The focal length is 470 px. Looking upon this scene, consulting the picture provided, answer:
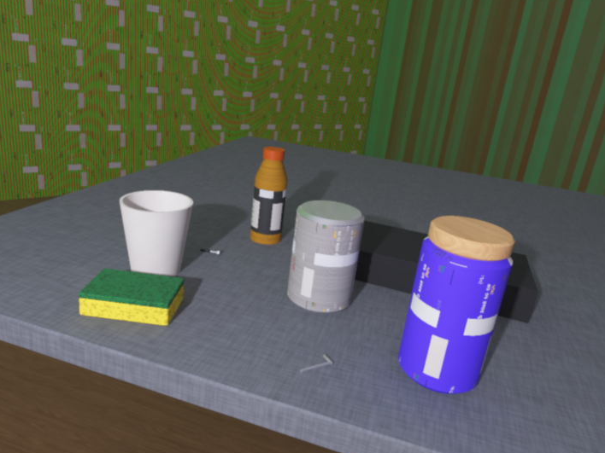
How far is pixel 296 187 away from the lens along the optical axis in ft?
3.256

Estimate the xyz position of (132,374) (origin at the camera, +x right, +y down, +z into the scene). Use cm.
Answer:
(-15.0, 13.2, 41.9)

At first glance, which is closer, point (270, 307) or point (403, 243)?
point (270, 307)

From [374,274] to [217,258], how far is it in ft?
0.673

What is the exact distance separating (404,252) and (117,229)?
402mm

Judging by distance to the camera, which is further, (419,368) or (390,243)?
(390,243)

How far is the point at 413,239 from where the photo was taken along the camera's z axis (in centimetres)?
65.4

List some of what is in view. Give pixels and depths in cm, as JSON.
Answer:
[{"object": "can", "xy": [325, 256], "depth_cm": 49.2}, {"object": "cup", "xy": [155, 230], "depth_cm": 51.5}, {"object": "jar", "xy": [455, 303], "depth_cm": 38.3}, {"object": "sponge", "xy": [132, 297], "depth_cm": 45.7}]

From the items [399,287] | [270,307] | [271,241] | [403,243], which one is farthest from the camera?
[271,241]

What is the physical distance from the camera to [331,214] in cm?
49.8

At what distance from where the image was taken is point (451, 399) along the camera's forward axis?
0.411m

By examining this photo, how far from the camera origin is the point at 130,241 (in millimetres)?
529

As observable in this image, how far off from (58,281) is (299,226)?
10.79 inches

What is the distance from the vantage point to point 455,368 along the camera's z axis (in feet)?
1.316

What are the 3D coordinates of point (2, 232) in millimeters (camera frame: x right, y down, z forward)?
(-397, 8, 618)

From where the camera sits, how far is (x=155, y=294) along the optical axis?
46.6 cm

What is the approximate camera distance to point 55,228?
0.651 m

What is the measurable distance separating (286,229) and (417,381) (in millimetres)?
377
